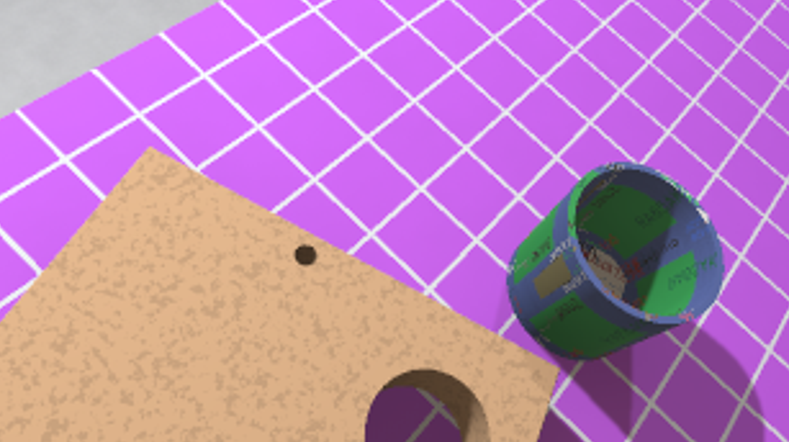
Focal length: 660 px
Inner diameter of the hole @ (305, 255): 1cm
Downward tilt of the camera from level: 60 degrees
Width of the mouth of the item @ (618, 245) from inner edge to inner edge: 7cm
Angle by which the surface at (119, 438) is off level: 0 degrees
